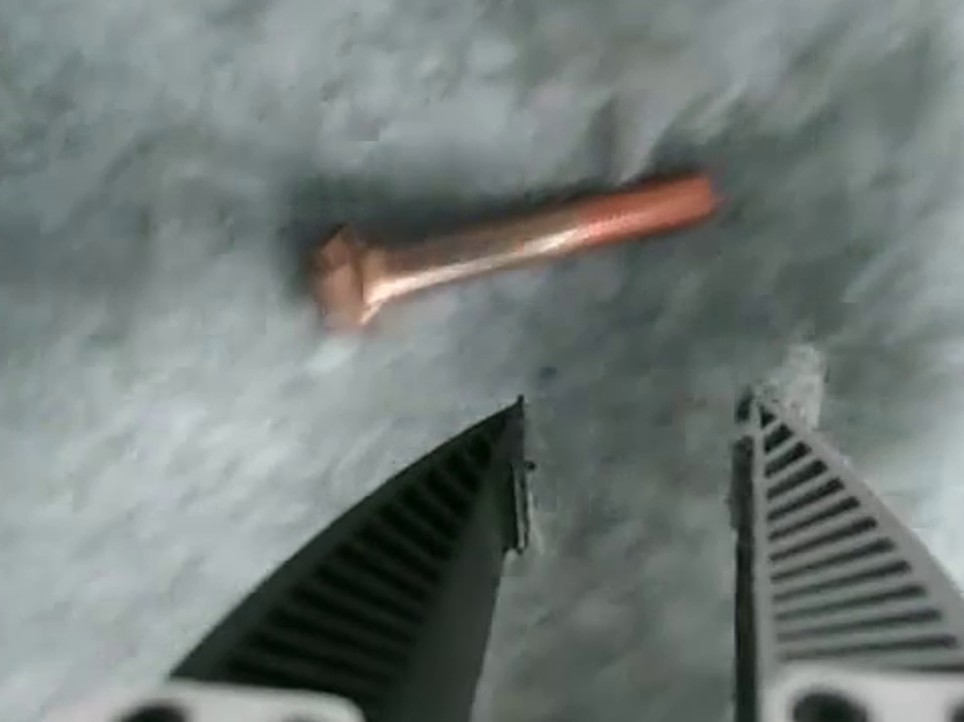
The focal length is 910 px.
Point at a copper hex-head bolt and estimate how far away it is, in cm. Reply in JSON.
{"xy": [507, 241], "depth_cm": 15.9}
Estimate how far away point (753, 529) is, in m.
0.10
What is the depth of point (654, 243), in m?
0.17
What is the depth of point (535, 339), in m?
0.17
